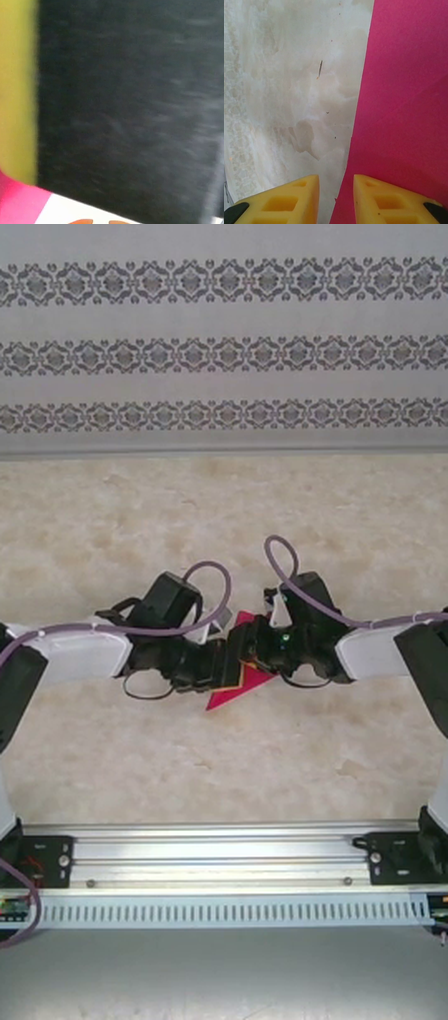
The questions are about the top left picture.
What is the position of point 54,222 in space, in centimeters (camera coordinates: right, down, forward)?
(-2.6, 5.1, 12.5)

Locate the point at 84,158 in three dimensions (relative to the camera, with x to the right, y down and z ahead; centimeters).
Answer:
(-0.4, 0.7, 4.0)

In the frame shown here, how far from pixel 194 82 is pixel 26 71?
22 millimetres

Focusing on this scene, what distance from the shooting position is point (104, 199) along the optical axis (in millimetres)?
43

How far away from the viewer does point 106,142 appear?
0.039 m

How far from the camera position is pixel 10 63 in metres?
0.040

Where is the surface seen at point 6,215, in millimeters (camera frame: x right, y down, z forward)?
(-41, 40, 105)

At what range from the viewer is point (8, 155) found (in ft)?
0.153

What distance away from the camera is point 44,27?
36mm

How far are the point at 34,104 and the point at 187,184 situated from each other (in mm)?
25

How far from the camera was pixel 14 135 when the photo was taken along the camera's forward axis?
4.4 centimetres

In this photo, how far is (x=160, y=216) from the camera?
4.3 cm

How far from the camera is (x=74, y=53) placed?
36 mm

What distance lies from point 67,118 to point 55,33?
0.011 meters

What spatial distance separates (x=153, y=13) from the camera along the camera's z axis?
33 mm

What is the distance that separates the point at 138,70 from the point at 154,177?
0.051 feet
